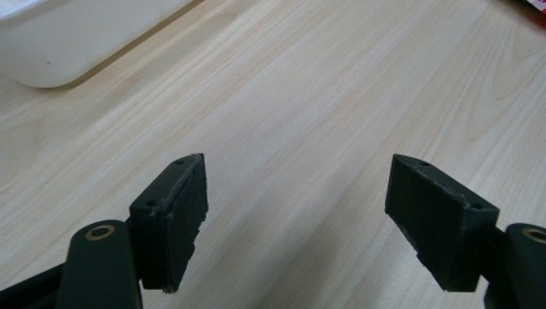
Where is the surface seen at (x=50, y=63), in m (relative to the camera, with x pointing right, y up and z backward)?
(-0.113, 0.046, -0.141)

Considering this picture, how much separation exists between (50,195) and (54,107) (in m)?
0.053

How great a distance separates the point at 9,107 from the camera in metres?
0.154

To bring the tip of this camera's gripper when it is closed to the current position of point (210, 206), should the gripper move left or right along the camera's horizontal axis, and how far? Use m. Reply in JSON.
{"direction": "left", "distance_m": 0.040}

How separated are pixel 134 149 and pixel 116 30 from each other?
0.227 feet

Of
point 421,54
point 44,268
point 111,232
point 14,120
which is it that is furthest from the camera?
point 421,54

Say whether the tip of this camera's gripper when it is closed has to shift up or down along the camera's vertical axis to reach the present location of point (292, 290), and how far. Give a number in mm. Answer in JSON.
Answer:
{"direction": "down", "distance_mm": 51}

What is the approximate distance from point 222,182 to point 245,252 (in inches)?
1.42

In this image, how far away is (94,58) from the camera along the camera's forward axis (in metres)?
0.156

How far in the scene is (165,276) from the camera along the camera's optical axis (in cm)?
6.8

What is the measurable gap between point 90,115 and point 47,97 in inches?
1.18

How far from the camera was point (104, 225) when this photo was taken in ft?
0.218

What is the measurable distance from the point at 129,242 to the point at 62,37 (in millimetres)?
126

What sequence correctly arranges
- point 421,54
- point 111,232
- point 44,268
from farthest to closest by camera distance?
point 421,54
point 44,268
point 111,232

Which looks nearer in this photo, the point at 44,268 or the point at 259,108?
the point at 44,268

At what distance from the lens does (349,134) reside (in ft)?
0.508

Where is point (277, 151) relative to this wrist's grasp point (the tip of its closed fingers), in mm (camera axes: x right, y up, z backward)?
(-7, 9, -35)

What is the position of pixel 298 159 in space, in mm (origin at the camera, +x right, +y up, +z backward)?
(13, -2, -147)

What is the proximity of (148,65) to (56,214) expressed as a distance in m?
0.096

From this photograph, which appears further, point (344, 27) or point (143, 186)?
point (344, 27)

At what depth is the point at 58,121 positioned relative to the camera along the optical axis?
151 millimetres

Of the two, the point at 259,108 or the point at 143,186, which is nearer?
the point at 143,186

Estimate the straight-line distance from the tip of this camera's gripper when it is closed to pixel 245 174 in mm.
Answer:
37

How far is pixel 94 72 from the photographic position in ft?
0.546

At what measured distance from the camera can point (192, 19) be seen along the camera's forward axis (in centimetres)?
19.0

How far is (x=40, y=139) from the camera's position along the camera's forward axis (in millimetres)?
146

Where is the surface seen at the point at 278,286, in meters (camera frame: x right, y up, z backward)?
(0.002, -0.057, -0.120)
